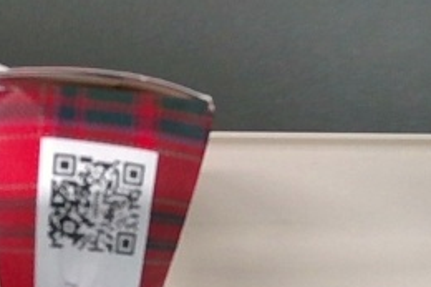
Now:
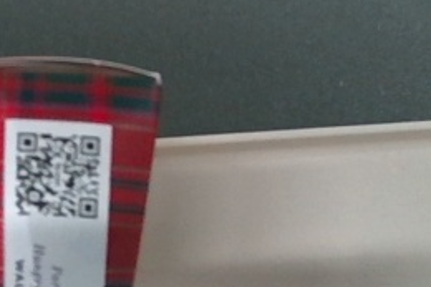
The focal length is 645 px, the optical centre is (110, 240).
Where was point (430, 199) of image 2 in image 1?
[330, 187]
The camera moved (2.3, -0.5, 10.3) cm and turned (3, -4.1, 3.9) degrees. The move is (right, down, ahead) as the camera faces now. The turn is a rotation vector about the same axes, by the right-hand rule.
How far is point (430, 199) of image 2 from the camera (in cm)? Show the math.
Same point in image 1: (330, 187)
Lens distortion: small
Without the rotation = (330, 187) rotated by (-3, 4.1, -3.9) degrees = (379, 203)
Parallax in x = 379 - 430 = -51 px
Pixels from centre = 379 - 110 = 269 px
Depth = (focal length · move right - pixels from centre · move ahead) / parallax = (645 · 2.3 - 269 · 10.3) / (-51) = (1483.5 - 2770.7) / (-51) = -1287.2 / (-51) = 25.2 cm
